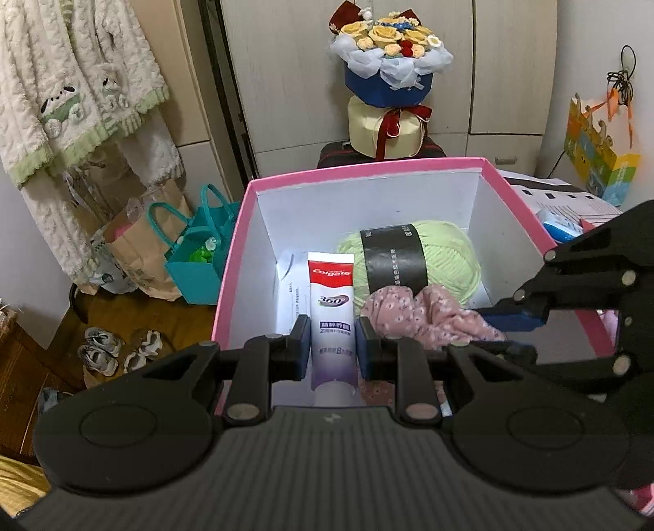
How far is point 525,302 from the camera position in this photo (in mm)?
128

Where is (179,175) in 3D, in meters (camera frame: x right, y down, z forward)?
(-0.558, -0.283, 1.012)

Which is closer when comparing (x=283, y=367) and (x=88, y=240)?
(x=283, y=367)

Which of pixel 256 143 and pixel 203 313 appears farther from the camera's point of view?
pixel 203 313

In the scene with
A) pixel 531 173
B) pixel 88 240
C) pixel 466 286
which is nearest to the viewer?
pixel 466 286

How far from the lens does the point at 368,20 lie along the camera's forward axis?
20.57 inches

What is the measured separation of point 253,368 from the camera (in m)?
0.083

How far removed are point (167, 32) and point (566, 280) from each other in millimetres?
1098

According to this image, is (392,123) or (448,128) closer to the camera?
(392,123)

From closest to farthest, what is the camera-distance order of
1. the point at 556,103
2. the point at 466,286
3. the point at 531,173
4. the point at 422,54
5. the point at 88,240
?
the point at 466,286, the point at 422,54, the point at 88,240, the point at 556,103, the point at 531,173

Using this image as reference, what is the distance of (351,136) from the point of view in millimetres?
757

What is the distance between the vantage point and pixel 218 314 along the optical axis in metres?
0.149

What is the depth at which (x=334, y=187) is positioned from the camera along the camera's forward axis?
0.249 metres

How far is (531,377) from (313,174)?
21.4 cm

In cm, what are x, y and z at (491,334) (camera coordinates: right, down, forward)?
(8.6, 4.4, 14.3)

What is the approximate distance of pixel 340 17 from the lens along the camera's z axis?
53.4 cm

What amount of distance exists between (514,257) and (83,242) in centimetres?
91.2

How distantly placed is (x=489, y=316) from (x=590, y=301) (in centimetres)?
5.8

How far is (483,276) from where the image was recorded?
262 mm

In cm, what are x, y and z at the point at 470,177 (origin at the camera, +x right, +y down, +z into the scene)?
(12.3, -6.5, 24.2)

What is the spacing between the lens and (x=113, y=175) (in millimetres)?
957

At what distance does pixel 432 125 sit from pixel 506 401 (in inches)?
38.05

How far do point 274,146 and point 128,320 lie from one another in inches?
37.68
